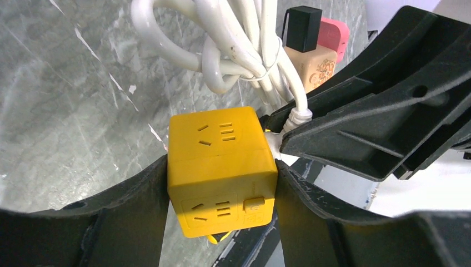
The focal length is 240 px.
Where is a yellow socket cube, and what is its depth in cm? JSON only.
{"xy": [221, 172], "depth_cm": 12.3}
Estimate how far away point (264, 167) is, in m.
0.12
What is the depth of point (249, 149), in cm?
13.3
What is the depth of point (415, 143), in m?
0.15
